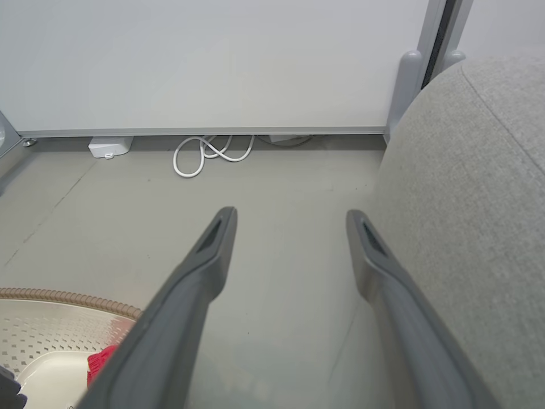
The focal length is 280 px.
depth of the spot at pixel (x=290, y=61) relative to the spot at pixel (x=536, y=178), how much more
I need it in inches. Answer in JSON. -> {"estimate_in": 15.9}
Camera-to-spot at pixel (x=490, y=163) range, in inches? Answer in JSON. -> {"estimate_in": 6.1}
Checking: how far is the spot at pixel (x=317, y=264) from my camera right now, in inches? Answer in JSON. -> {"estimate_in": 19.1}
how far the spot at pixel (x=126, y=88) from the spot at pixel (x=217, y=258)
I need it in inches. Answer in JSON. -> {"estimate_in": 26.1}
What's the depth to the spot at pixel (x=217, y=258), in inches? Answer in JSON. -> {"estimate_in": 3.3}
